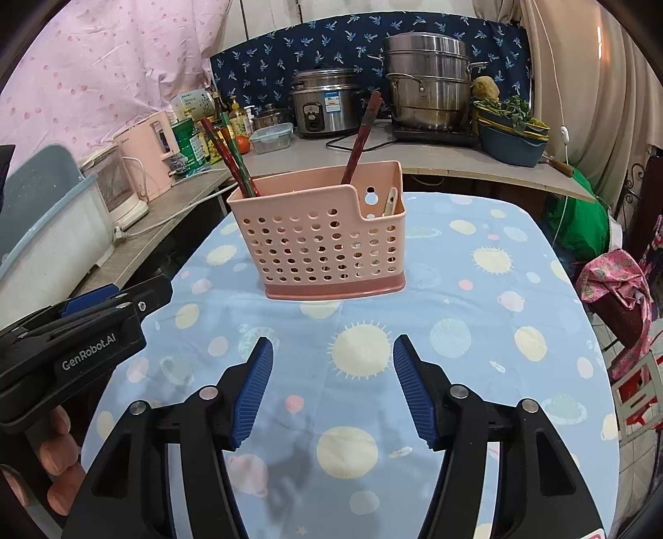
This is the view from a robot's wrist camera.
- So which is further, the point at (527, 354) or the point at (359, 104)?
= point at (359, 104)
- Determine the distance from the point at (526, 355) to the point at (447, 228). [cm] Digits only.
= 25.0
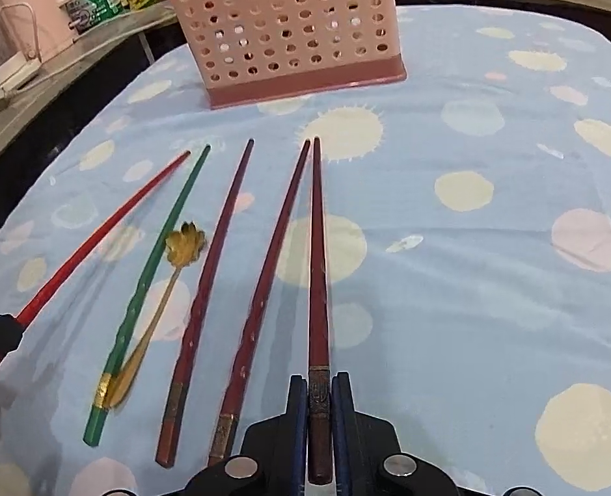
- So which is further, the point at (441, 318) or the point at (483, 54)?
= point at (483, 54)
- Determine the distance from the point at (368, 476) to the point at (500, 15). [cm] Digits only.
= 58.2
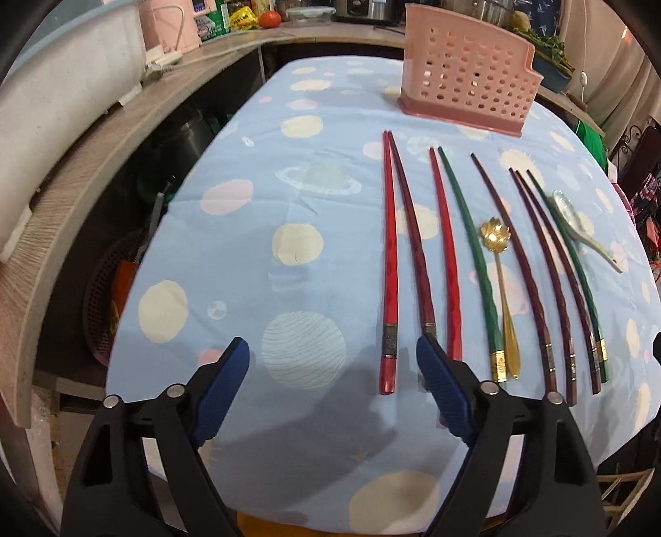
- So which is further, the point at (337, 451) or the point at (265, 328)?
= point at (265, 328)
- Determine the distance from the point at (337, 451) to the point at (446, 340). [cm] Digits only.
= 8.9
